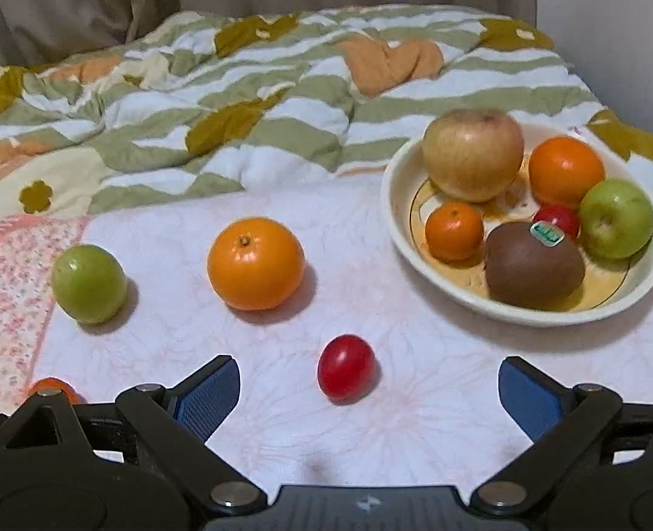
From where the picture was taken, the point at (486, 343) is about 24.9 cm away.
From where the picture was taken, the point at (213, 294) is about 29.8 cm away.
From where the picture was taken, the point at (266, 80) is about 85.4 cm away.
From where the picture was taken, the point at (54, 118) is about 85.4 cm away.
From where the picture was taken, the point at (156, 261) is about 32.4 cm away.
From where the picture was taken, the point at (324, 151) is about 67.5 cm away.
